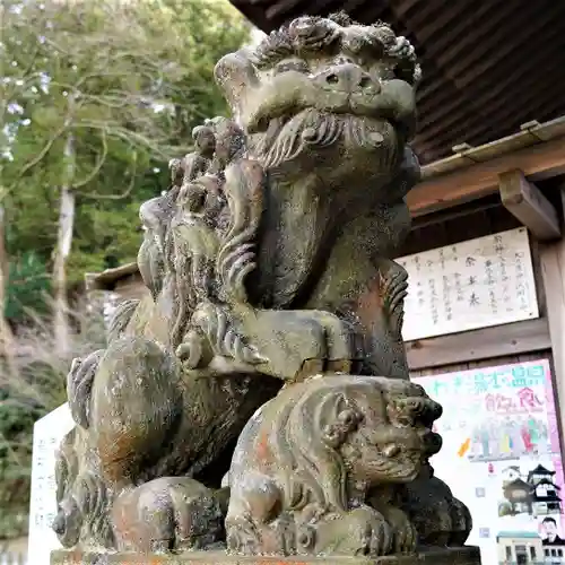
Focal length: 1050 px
Set the gripper width for the wooden beam at pixel 479,345: how wide is it? (in m) Just the number.
Answer:
0.1
the stone lion cub statue at pixel 330,468, width
(in m) Just the number.
Answer:
0.3
Which of the wooden beam at pixel 479,345 and the stone lion cub statue at pixel 330,468 is the camera farther from?
Answer:
wooden beam
